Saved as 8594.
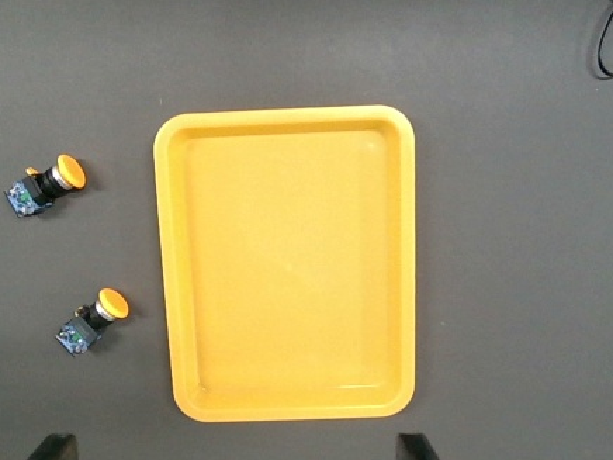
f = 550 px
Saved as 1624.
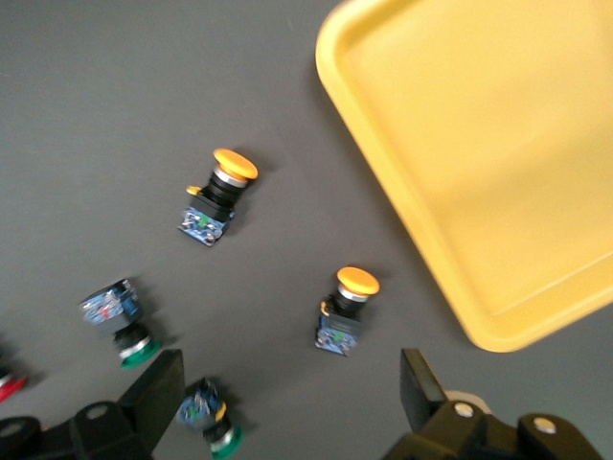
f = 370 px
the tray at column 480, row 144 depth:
32 centimeters
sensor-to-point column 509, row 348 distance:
35 centimeters
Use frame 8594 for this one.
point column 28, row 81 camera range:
57 centimeters
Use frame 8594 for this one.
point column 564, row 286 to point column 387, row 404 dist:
23 centimeters
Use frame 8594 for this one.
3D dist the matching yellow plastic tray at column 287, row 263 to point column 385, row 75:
22 centimeters
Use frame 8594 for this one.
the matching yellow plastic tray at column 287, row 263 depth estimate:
60 centimeters
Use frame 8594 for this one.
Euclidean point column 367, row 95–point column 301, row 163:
10 centimeters
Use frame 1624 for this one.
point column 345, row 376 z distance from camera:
39 centimeters
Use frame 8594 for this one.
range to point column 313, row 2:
57 centimeters
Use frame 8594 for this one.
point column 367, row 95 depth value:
58 centimeters
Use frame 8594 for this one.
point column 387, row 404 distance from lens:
60 centimeters
